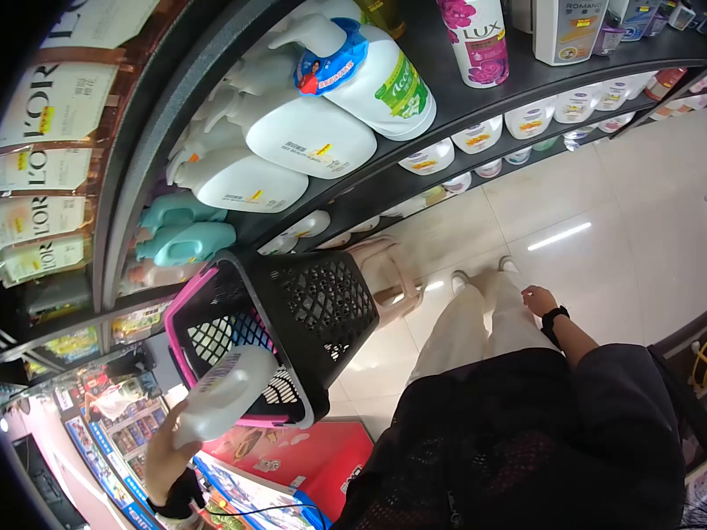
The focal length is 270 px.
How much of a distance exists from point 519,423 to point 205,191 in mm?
522

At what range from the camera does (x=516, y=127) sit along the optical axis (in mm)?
492

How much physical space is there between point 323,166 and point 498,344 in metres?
0.467

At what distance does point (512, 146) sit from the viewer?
0.577 meters

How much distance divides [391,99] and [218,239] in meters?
0.458

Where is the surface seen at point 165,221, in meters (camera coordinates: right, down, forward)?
(-0.382, -0.088, 0.446)

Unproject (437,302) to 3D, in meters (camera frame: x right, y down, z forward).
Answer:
(0.402, 0.180, 1.261)

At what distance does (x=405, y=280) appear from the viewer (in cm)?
117.9

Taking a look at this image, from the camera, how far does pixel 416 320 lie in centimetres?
132.3

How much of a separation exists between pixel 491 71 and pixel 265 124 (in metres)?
0.284

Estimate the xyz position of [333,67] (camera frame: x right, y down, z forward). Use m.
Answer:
(-0.025, -0.179, 0.200)

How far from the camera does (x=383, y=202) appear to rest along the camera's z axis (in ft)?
2.575

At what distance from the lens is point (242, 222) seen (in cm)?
57.6

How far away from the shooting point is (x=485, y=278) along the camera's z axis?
112.5cm

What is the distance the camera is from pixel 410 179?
2.365ft

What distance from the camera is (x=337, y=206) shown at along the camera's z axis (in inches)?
32.88

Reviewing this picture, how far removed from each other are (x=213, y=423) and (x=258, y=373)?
117 millimetres

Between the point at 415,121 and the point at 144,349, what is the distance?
6.900 ft
